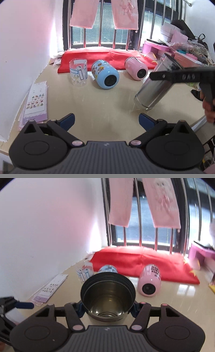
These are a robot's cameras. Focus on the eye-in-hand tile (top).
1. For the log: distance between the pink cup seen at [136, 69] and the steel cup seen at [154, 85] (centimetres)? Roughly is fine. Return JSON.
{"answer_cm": 20}
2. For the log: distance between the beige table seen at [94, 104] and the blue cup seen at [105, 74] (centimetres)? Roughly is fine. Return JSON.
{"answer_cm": 10}
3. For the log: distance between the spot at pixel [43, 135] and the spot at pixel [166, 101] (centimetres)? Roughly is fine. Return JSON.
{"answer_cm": 37}
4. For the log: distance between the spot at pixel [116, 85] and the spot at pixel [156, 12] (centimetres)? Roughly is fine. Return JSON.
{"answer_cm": 96}
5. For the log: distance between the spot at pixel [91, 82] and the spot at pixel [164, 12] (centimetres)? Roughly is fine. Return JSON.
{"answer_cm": 106}
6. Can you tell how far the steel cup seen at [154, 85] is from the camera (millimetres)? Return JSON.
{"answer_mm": 207}
